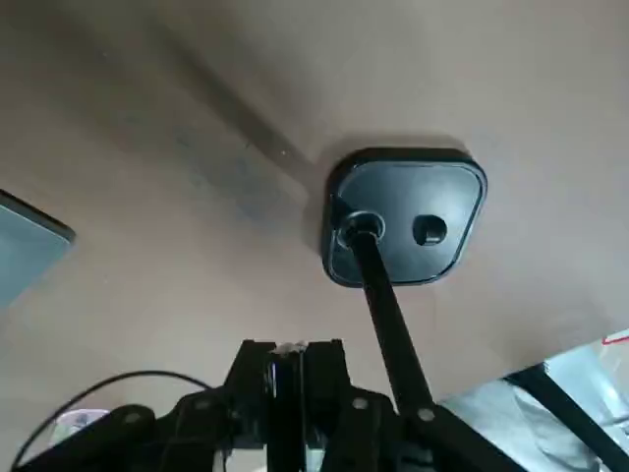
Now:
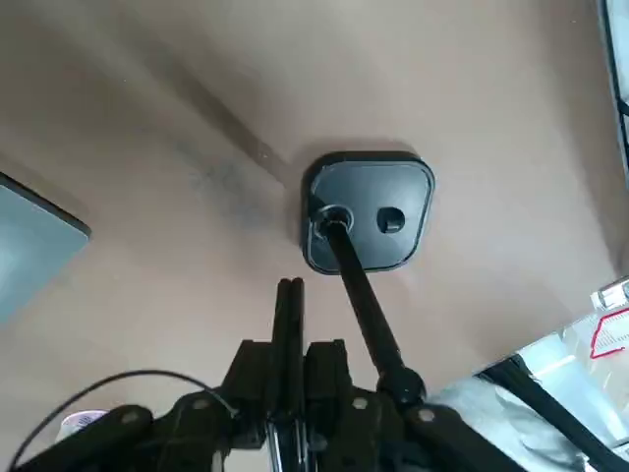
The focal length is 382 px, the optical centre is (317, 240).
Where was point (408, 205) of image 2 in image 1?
[452, 213]
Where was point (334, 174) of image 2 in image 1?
[366, 175]
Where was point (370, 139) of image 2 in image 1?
[413, 134]
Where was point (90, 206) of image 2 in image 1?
[73, 205]
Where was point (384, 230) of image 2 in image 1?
[422, 242]
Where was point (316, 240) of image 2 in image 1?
[340, 250]
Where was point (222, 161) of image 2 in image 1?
[231, 157]
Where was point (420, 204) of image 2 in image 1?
[466, 213]
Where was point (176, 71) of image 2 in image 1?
[172, 44]
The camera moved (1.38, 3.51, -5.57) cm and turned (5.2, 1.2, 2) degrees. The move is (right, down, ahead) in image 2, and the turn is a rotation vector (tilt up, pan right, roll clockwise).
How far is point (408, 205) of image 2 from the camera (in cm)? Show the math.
Same point in image 1: (452, 213)
Lens distortion: small
With the camera's turn undone = (452, 213) rotated by (-5.2, -1.2, -2) degrees = (442, 243)
Shift in y = 243 - 205 = 38 px
Pixels from centre = 243 - 240 = 3 px
Depth = (focal length × move down - pixels from centre × move ahead) / shift = (382 × 3.51 - 3 × (-5.57)) / 38 = (1340.82 - (-16.71)) / 38 = 1357.53 / 38 = 35.7 cm
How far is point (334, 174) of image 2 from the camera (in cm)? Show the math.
Same point in image 1: (366, 175)
Lens distortion: small
With the camera's turn undone = (366, 175) rotated by (-5.2, -1.2, -2) degrees = (356, 209)
Shift in y = 209 - 174 = 35 px
Pixels from centre = 209 - 240 = -31 px
Depth = (focal length × move down - pixels from centre × move ahead) / shift = (382 × 3.51 - (-31) × (-5.57)) / 35 = (1340.82 - 172.67) / 35 = 1168.15 / 35 = 33.4 cm
